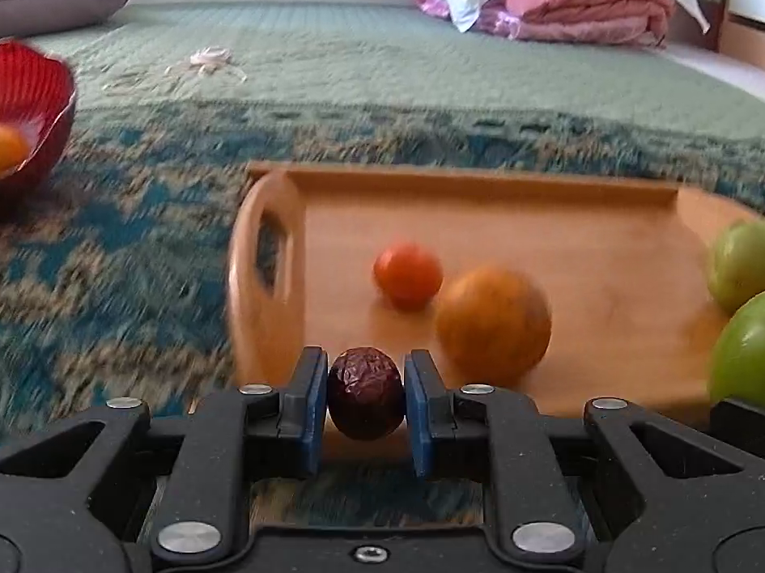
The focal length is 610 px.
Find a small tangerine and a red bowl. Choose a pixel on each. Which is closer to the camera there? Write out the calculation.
Small tangerine: pixel (408, 274), depth ≈ 30.8 cm
Red bowl: pixel (0, 86), depth ≈ 46.9 cm
Compare the depths: 30.8 < 46.9
Answer: small tangerine
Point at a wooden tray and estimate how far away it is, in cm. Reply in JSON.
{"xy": [535, 200], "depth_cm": 45.6}
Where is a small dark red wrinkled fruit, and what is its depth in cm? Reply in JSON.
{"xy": [364, 393], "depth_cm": 12.9}
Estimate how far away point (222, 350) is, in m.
0.280
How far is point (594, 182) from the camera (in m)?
0.464
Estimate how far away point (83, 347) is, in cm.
26.8
